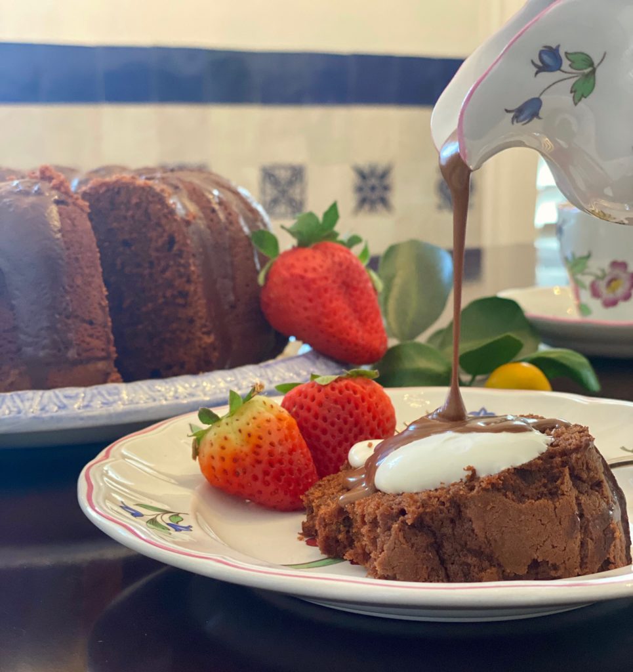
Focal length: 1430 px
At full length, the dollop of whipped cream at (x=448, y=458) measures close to 2.2 inches.
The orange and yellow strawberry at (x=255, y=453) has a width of 1.3 inches.
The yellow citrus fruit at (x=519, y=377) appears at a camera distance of 22.3 inches.
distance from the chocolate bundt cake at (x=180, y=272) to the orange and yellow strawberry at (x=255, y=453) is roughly 5.6 inches
